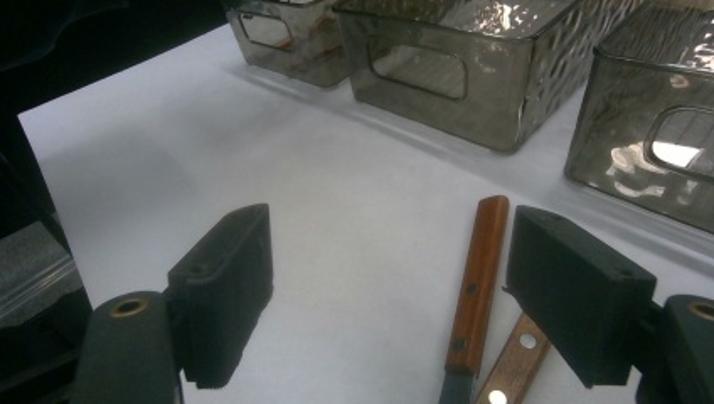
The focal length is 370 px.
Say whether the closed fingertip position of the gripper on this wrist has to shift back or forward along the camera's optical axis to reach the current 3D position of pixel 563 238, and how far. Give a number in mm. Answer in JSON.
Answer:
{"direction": "back", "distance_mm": 35}

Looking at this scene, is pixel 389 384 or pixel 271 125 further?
pixel 271 125

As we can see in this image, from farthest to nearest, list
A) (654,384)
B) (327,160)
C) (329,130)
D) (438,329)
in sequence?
(329,130)
(327,160)
(438,329)
(654,384)

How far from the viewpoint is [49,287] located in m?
1.081

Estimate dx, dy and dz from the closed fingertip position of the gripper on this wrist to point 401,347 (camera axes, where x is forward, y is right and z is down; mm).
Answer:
(53, 12, 59)

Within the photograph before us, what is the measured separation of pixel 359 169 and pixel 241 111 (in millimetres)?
153

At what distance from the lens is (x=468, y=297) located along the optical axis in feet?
0.533

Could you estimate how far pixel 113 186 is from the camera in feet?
0.965

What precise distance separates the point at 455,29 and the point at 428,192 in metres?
0.095

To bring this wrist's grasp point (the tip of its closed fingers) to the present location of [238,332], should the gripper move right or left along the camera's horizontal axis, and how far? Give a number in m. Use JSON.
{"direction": "left", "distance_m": 0.033}

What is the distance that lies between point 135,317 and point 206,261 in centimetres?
1.5

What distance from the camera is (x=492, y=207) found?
19.4 centimetres

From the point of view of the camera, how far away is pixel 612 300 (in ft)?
0.211

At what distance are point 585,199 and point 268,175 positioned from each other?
0.204 m

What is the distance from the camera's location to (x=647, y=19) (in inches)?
7.67

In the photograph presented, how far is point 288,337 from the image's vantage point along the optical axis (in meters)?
0.178

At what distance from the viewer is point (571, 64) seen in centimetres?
23.9

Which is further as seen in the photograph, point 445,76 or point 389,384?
point 445,76

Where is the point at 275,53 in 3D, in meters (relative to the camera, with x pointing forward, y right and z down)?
(0.362, -0.080, -0.148)

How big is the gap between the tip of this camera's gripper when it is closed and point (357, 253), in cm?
9.7

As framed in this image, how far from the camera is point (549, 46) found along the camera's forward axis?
0.200 metres

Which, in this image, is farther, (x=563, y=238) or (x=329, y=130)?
(x=329, y=130)

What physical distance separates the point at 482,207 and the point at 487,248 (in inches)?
1.13

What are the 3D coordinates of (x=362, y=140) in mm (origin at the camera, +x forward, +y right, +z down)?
(278, 5, -47)

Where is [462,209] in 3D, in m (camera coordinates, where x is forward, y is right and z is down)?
(0.214, 0.062, 0.004)

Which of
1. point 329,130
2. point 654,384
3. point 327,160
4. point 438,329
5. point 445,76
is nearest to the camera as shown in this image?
point 654,384

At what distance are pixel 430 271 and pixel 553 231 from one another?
0.113 m
